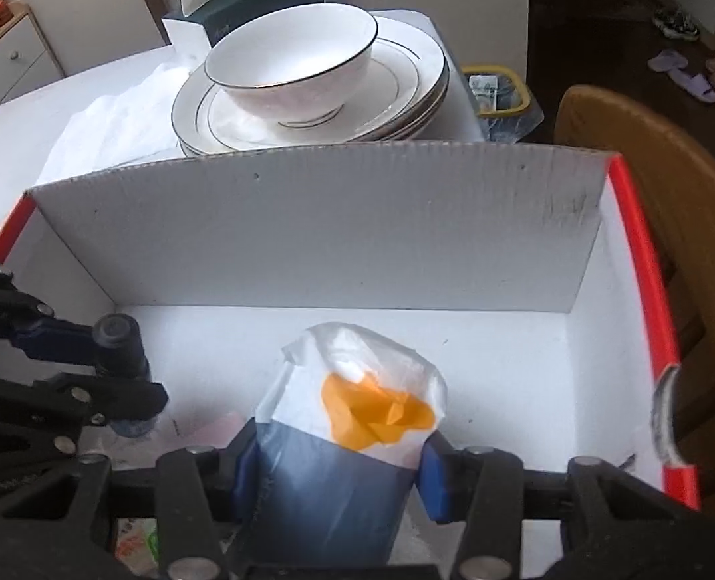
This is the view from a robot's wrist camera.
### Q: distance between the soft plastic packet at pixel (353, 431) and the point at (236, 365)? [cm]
15.6

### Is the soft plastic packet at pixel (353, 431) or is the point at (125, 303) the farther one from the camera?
point at (125, 303)

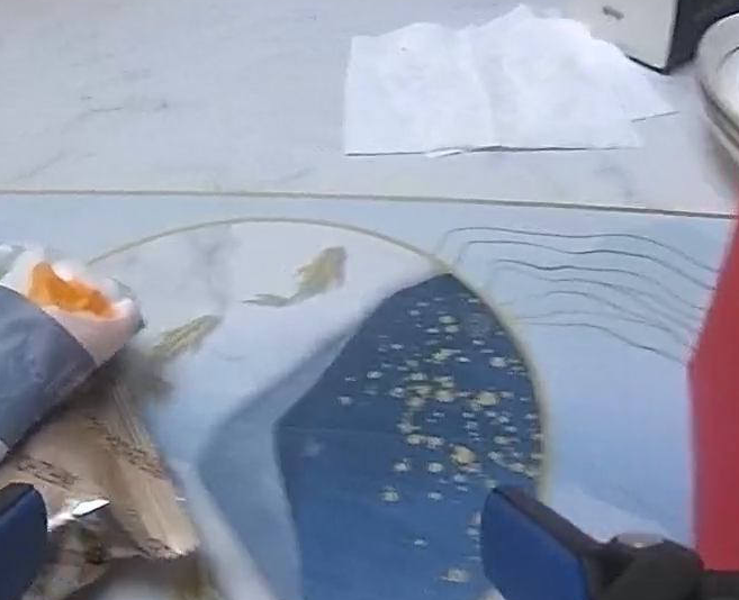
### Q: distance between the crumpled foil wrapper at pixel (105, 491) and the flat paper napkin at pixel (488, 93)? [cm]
32.8

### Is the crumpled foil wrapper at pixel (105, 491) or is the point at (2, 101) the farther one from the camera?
point at (2, 101)

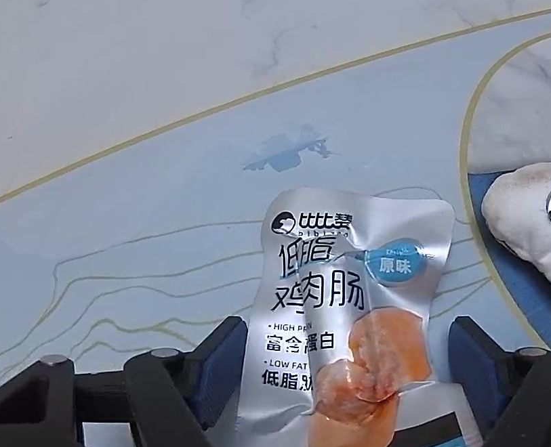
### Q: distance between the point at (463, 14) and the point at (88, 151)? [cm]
21.0

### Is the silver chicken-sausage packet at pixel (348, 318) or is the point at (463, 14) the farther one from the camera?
point at (463, 14)

